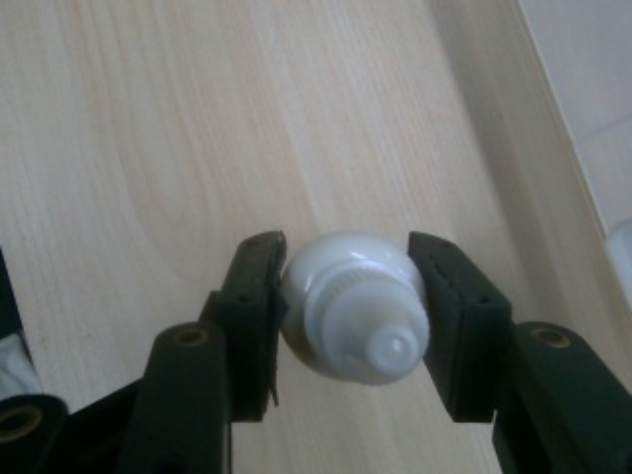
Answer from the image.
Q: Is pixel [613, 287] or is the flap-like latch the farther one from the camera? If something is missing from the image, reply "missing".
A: missing
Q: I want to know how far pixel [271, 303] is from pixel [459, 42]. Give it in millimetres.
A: 135
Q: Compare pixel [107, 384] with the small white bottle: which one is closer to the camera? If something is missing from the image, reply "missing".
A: small white bottle
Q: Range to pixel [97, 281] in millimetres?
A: 148
